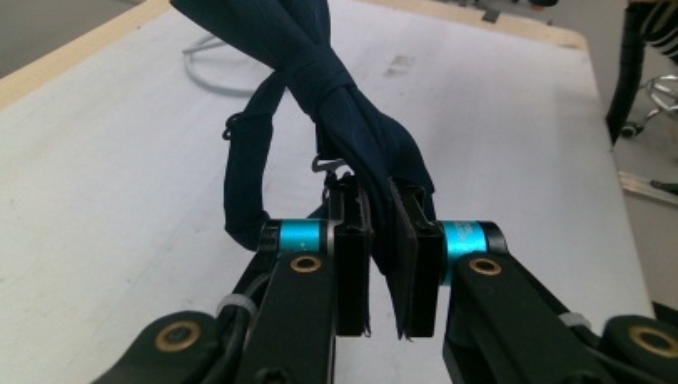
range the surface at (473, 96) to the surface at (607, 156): 5 inches
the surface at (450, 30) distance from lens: 18 inches
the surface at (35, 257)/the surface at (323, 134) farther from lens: the surface at (35, 257)
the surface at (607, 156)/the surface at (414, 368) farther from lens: the surface at (607, 156)
